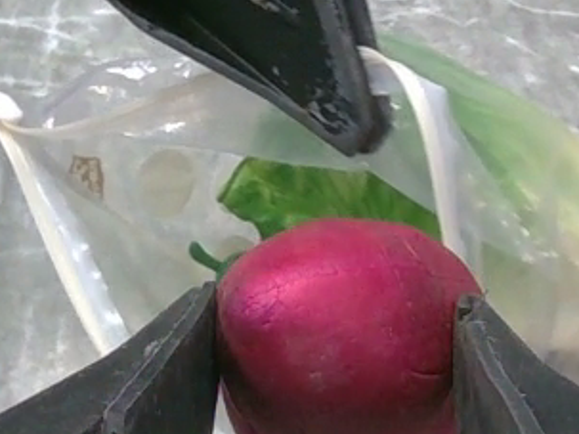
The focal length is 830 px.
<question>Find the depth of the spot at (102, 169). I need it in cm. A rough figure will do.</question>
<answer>~31cm.</answer>
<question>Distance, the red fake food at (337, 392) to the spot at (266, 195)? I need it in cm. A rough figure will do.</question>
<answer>~19cm.</answer>
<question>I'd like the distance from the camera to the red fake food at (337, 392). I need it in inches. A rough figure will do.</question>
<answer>~5in.</answer>
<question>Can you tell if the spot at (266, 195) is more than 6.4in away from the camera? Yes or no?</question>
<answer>Yes.</answer>
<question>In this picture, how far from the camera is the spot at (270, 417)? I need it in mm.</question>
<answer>~133mm.</answer>
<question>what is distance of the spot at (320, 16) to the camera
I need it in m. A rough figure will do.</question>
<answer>~0.21m.</answer>
